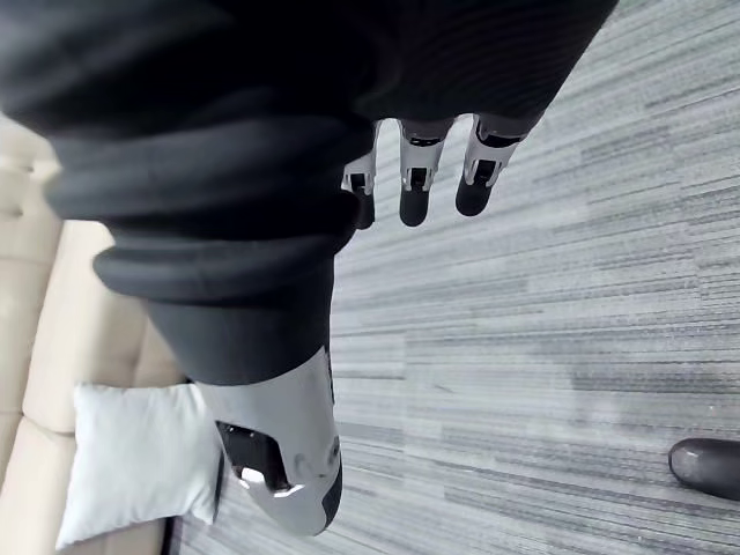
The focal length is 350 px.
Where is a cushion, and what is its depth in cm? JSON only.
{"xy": [147, 457], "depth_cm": 98.2}
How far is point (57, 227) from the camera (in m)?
1.517
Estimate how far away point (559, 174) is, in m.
0.645
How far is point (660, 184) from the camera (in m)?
0.548
